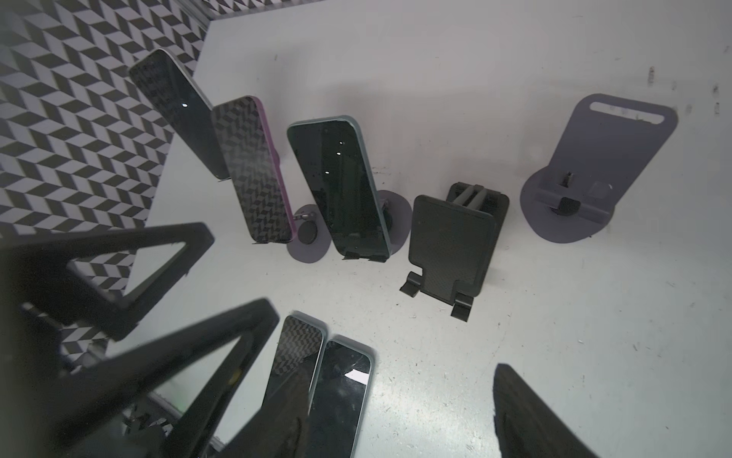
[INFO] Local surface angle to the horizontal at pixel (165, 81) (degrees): 59
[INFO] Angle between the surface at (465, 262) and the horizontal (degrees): 42
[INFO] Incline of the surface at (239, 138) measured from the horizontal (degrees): 35
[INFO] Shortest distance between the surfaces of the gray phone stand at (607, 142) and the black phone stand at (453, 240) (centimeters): 1
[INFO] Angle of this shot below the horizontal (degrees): 60
